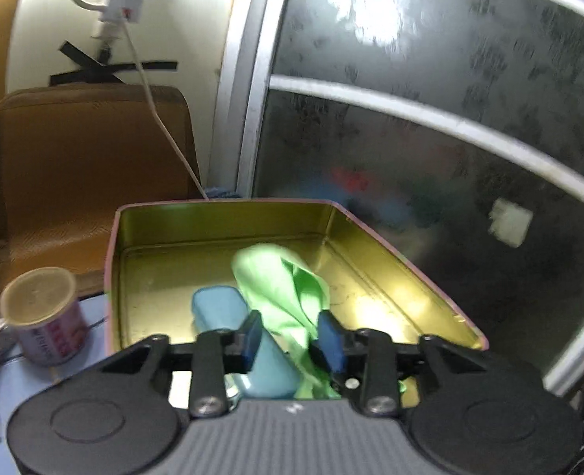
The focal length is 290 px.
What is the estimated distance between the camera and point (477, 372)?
0.213 feet

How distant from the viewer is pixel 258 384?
170mm

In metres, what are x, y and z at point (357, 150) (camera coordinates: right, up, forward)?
(0.103, 0.138, 0.441)

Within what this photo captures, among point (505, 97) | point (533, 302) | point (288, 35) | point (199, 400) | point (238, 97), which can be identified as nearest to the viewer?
point (199, 400)

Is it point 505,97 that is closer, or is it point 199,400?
point 199,400

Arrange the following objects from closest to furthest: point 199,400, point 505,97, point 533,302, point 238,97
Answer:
point 199,400, point 505,97, point 533,302, point 238,97

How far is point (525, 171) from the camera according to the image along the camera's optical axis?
0.28 meters

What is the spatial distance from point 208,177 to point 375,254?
402 mm

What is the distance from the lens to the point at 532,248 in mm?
302

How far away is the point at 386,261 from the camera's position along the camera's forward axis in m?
0.35

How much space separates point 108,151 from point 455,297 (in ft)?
1.87

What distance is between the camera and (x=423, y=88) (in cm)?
34.5

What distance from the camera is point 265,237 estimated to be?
410mm

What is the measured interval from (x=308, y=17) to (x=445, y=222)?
41.7 cm

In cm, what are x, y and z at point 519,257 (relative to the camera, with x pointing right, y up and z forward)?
(31.7, -2.5, 31.7)

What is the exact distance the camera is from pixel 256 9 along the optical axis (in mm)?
438

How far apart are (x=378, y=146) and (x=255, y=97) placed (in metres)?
0.27

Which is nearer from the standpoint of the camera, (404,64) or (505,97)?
(505,97)

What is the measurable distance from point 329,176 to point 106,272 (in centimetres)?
38.1

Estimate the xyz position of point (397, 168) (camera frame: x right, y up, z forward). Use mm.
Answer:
(156, 104, 408)

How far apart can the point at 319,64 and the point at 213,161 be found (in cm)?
29.4

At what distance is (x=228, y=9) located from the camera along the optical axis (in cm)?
43.7

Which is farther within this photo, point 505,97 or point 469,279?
point 469,279
